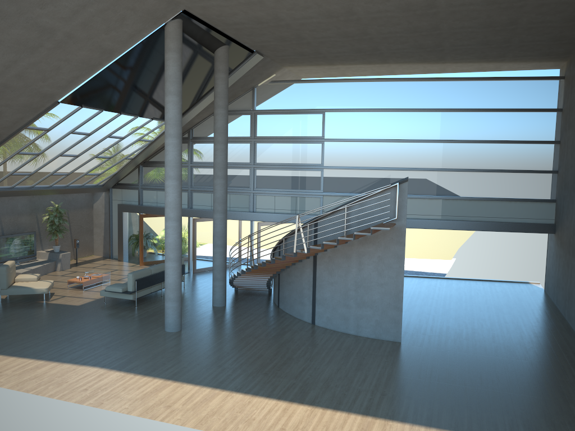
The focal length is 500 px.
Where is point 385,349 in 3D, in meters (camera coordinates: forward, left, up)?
(10.49, -2.06, -2.83)

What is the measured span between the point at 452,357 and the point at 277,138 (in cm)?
942

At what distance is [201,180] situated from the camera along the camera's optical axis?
59.1 ft

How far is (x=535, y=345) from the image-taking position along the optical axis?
1097 centimetres

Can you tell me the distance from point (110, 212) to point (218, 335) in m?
11.1

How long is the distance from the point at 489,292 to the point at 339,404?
380 inches

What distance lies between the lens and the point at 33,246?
17.5 metres

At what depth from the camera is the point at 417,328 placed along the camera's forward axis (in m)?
12.0

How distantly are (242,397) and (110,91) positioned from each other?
8349mm

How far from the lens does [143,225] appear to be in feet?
61.9

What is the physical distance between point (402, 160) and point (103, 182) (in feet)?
36.9

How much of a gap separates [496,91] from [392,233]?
7.43 metres

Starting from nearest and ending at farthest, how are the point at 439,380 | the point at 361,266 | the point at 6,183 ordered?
the point at 439,380 → the point at 361,266 → the point at 6,183

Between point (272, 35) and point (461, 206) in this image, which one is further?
point (461, 206)

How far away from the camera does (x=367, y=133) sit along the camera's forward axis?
52.8 ft

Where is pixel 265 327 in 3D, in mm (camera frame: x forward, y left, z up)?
(11826, 527, -2660)

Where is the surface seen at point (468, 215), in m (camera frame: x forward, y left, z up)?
(15.78, -5.72, 0.01)

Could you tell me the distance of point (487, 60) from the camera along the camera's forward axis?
14878 mm

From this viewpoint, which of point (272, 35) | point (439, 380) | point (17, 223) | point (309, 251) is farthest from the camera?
point (17, 223)

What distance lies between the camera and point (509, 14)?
34.7ft

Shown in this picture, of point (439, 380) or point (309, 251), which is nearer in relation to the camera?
point (439, 380)

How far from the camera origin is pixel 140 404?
782 cm

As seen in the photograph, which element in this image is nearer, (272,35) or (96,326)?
(96,326)
